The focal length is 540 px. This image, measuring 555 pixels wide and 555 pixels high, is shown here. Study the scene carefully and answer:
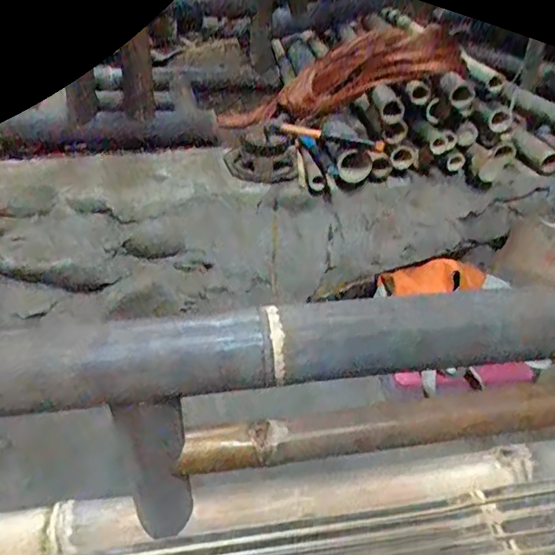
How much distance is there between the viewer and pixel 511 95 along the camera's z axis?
1.14 m

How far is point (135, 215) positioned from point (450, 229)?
654 mm

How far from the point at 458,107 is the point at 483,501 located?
0.74 m

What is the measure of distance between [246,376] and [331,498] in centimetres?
24.2

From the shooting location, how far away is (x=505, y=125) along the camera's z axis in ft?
3.59

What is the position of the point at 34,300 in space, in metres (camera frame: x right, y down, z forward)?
(-0.467, 0.045, 1.050)

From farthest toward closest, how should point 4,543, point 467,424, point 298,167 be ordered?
point 298,167 → point 467,424 → point 4,543

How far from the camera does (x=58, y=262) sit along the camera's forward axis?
1.02 m

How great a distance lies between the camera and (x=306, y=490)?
57.5cm

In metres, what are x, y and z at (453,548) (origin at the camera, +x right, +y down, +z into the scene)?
(0.171, 0.262, 0.527)

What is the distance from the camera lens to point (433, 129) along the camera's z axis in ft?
3.45

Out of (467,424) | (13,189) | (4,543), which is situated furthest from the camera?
(13,189)

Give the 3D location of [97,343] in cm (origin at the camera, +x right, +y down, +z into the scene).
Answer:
(-12.9, 4.7, 38.8)

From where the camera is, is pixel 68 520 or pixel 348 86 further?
pixel 348 86

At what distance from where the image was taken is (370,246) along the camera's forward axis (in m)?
1.16

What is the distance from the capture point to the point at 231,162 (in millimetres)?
1103

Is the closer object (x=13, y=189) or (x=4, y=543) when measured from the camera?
(x=4, y=543)

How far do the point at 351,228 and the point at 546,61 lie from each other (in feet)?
1.84

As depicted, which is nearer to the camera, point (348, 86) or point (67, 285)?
point (67, 285)

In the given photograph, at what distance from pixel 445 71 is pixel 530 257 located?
443 mm

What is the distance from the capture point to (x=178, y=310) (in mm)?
1131

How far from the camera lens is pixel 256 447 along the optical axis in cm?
49.0

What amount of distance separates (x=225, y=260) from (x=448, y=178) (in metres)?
0.48
